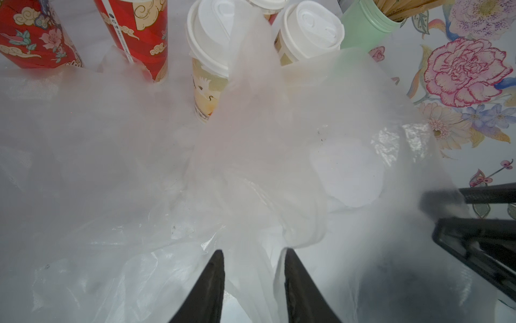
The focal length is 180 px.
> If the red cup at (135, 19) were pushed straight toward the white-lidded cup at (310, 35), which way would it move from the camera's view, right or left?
Right.
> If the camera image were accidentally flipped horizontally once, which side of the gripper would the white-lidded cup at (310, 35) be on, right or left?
Left.
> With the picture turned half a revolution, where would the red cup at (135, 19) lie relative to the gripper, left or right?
Right.
